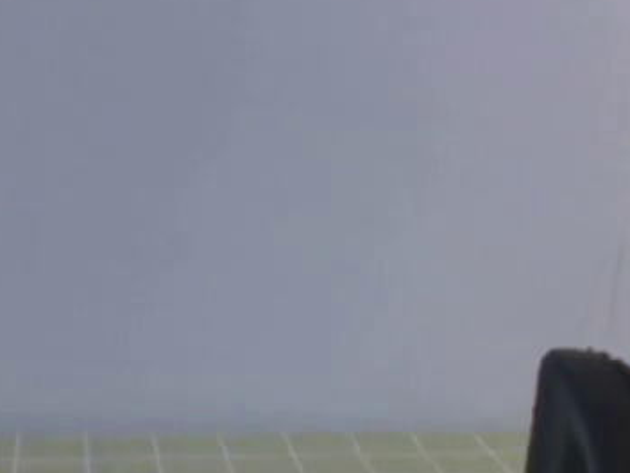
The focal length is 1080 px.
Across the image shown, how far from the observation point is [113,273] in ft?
2.38

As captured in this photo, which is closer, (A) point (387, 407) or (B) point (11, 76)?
(B) point (11, 76)

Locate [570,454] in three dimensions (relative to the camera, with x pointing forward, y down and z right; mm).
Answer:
(91, 18, 21)

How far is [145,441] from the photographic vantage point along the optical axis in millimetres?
761

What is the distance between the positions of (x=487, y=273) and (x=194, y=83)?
25.6 cm

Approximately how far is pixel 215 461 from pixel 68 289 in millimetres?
154

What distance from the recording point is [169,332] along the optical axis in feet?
2.45

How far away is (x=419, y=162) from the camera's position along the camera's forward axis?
0.76 meters

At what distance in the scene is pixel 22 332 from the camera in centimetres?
72.1

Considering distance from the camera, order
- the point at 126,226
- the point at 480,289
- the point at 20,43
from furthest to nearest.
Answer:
the point at 480,289, the point at 126,226, the point at 20,43

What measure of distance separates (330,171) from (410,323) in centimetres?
13.1

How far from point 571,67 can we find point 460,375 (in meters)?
0.23

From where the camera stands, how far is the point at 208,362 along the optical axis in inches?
29.89

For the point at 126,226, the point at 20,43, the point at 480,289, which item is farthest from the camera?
the point at 480,289

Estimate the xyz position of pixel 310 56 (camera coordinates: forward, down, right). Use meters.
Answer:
(0.716, -0.120, -0.003)

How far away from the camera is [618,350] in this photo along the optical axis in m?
0.83

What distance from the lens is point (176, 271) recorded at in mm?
735

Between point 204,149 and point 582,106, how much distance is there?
26.6cm

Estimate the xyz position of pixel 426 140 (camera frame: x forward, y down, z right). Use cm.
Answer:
(75.4, -6.6, 7.7)

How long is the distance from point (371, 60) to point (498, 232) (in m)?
0.16

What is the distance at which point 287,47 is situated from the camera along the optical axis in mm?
711

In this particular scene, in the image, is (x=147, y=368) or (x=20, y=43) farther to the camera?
(x=147, y=368)
